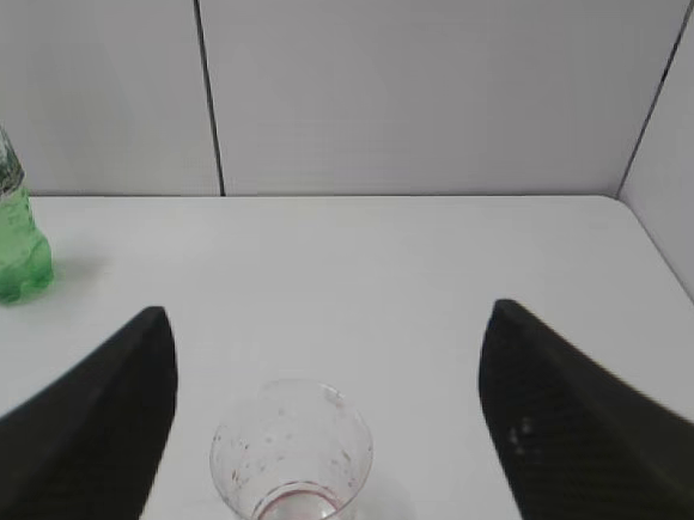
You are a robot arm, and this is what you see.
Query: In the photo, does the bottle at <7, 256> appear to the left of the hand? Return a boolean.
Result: True
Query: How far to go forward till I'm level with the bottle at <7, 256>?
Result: 29.1 cm.
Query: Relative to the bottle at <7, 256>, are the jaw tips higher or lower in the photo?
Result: Lower.
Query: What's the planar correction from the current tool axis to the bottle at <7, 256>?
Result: Left 23.0 cm and down 12.1 cm.
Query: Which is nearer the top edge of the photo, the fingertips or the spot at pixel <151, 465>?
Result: The fingertips.
